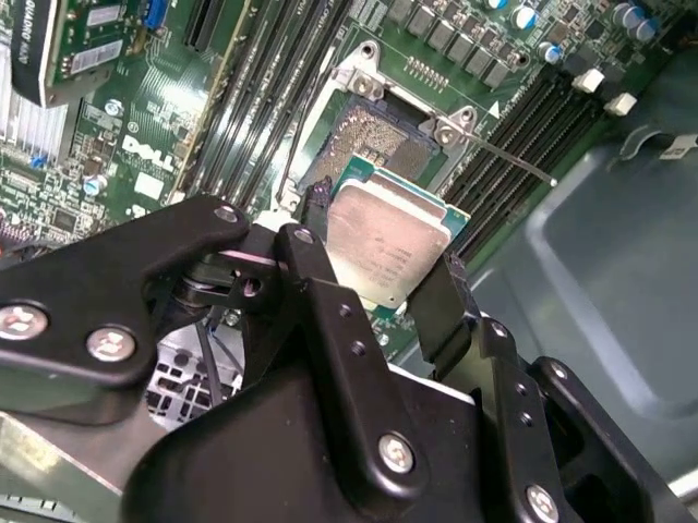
Query: Range to the cpu located at (372,230)?
(A) 0.145 metres
(B) 0.092 metres
(C) 0.037 metres
(D) 0.058 metres
Result: A
Query: Range to pixel (544,348)?
(A) 0.100 metres
(B) 0.189 metres
(C) 0.672 metres
(D) 0.357 metres
Result: B
Query: Range to pixel (601,60)?
(A) 0.104 metres
(B) 0.191 metres
Result: B
Query: Range to pixel (63,135)?
(A) 0.206 metres
(B) 0.295 metres
Result: A
Query: Range to pixel (373,92)?
(A) 0.084 metres
(B) 0.199 metres
(C) 0.129 metres
Result: B
Query: Range to pixel (663,258)?
(A) 0.339 metres
(B) 0.160 metres
(C) 0.720 metres
Result: B
Query: Checking: how far is pixel (45,70) from my camera right now?
(A) 0.089 metres
(B) 0.132 metres
(C) 0.060 metres
Result: B
